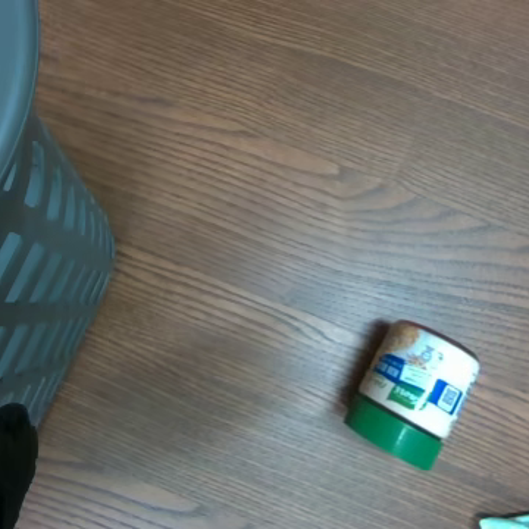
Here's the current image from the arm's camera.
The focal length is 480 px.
### How much is the width of the jar at (x=422, y=375) (m)?
Around 0.063 meters

